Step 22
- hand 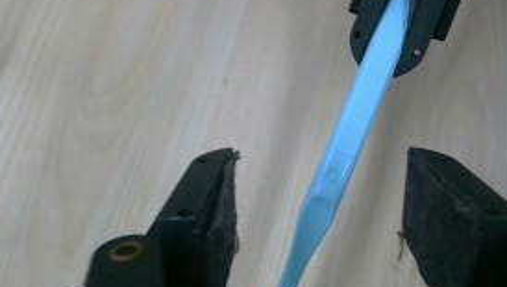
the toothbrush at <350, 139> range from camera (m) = 0.139
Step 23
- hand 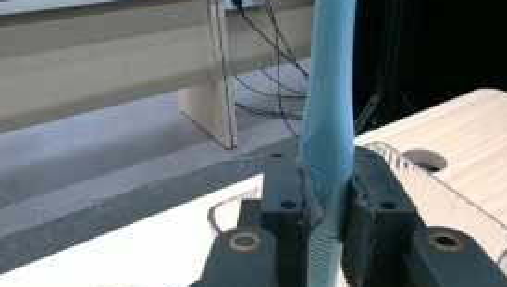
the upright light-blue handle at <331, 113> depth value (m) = 0.085
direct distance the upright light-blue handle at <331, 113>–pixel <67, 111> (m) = 1.574
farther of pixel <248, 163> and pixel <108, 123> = pixel <108, 123>
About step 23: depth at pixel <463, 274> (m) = 0.060
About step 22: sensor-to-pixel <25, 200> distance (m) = 0.222
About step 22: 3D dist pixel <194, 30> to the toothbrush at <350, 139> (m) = 0.136
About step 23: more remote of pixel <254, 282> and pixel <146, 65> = pixel <146, 65>
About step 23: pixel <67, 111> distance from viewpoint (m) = 1.501
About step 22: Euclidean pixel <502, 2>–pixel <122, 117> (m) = 0.221
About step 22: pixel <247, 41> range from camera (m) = 0.231
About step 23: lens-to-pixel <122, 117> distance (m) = 2.330
